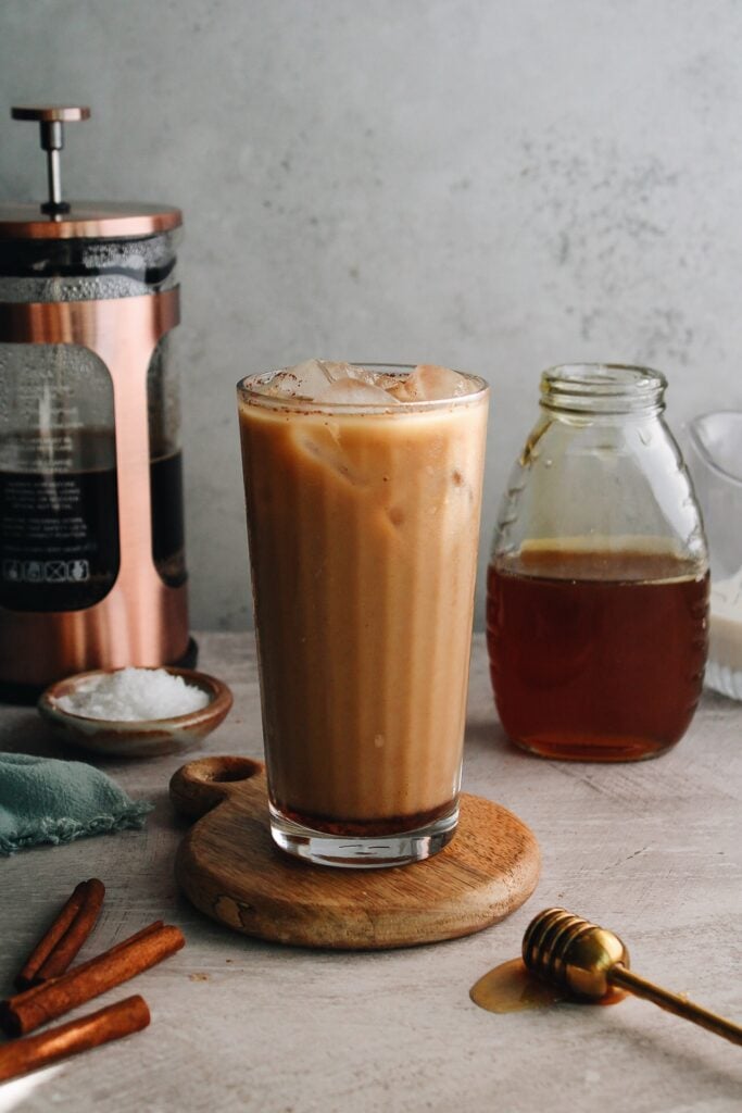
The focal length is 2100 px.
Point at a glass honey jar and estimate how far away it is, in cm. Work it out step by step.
Pixel: (598, 574)
Endpoints: (594, 758), (601, 364)
Span in pixels = sqrt((601 - 594)^2 + (758 - 364)^2) = 394 px
Physical span ≈ 14.4 cm
Distance = focal length * physical span / span in pixels = 2100 * 14.4 / 394 = 76.8 cm
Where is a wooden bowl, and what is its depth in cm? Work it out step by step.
Pixel: (138, 730)
Endpoints: (42, 716), (225, 716)
Span in pixels = 225 - 42 = 183 px
Physical span ≈ 6.6 cm
Distance = focal length * physical span / span in pixels = 2100 * 6.6 / 183 = 75.7 cm
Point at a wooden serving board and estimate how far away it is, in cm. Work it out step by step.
Pixel: (334, 893)
Endpoints: (180, 850), (527, 897)
Span in pixels = sqrt((527 - 180)^2 + (897 - 850)^2) = 350 px
Physical span ≈ 10.7 cm
Distance = focal length * physical span / span in pixels = 2100 * 10.7 / 350 = 64.2 cm
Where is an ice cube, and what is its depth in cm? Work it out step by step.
Pixel: (430, 384)
Endpoints: (390, 388), (468, 380)
Span in pixels = sqrt((468 - 390)^2 + (388 - 380)^2) = 78 px
Physical span ≈ 2.4 cm
Distance = focal length * physical span / span in pixels = 2100 * 2.4 / 78 = 64.6 cm
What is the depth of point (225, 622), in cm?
99.2
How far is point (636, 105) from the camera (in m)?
0.913
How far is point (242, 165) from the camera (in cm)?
91.8
